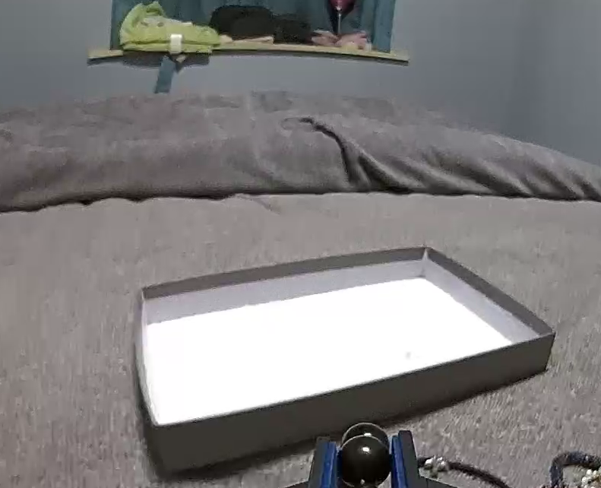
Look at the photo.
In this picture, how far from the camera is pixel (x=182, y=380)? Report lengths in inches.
12.7 in
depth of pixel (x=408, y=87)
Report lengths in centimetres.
245.5 cm
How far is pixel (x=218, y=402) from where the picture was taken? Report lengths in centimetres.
29.8 cm
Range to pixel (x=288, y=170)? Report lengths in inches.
32.4 in
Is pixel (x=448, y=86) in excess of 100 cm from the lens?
Yes
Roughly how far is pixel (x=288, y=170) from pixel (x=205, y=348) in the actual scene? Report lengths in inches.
20.1 in
